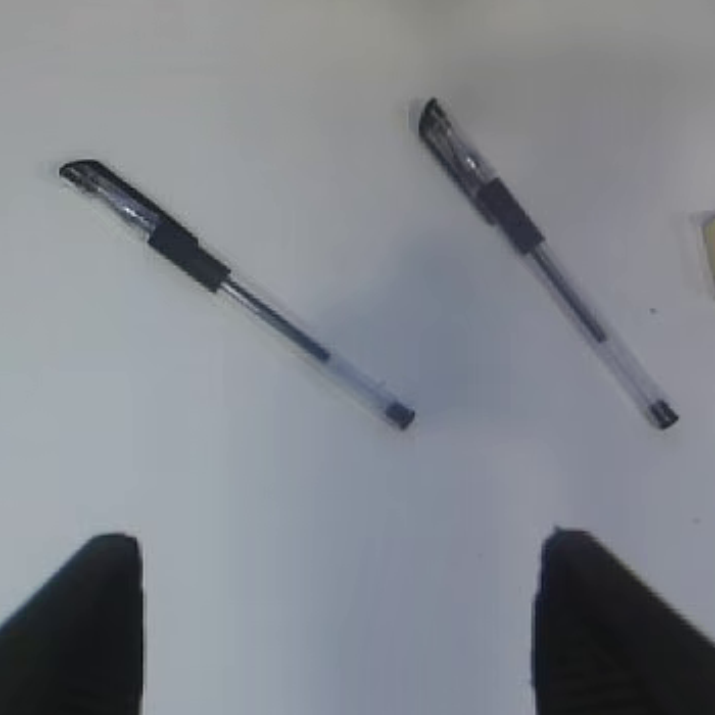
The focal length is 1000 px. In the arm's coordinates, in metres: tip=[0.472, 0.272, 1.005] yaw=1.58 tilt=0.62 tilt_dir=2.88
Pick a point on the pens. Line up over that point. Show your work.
Pens: pixel (235, 295)
Going straight down, the gripper lands at: (205, 581)
Gap right in the image ≈ 0.007 m
Gap up in the image ≈ 0.098 m
Image right, in the arm's axes = (cos(yaw), sin(yaw)) = (cos(1.58), sin(1.58)) = (-0.009, 1.000)
Image up, in the arm's axes = (-sin(yaw), cos(yaw)) = (-1.000, -0.009)
Move = gap right × image right + gap up × image up = 0.007 × (-0.009, 1.000) + 0.098 × (-1.000, -0.009) = (-0.098, 0.006) m
Target = tip + move = (0.472, 0.272) + (-0.098, 0.006) = (0.374, 0.278) m
Length of the move = √((-0.098)² + 0.006²) = 0.098 m
Lined up to begin with (within 0.02 m)? 0.098 ≥ 0.02, so no
